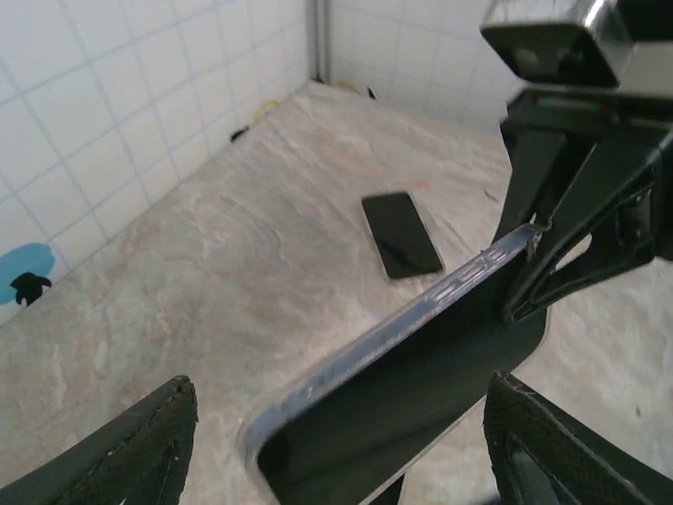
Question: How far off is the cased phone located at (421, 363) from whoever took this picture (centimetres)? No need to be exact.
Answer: 15 centimetres

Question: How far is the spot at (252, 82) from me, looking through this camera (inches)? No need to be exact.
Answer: 28 inches

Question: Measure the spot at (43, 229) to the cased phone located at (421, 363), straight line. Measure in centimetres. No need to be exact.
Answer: 50 centimetres

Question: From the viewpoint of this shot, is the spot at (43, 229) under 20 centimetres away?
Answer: nope

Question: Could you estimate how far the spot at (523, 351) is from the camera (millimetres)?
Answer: 191 millimetres

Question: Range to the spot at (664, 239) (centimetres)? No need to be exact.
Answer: 17 centimetres

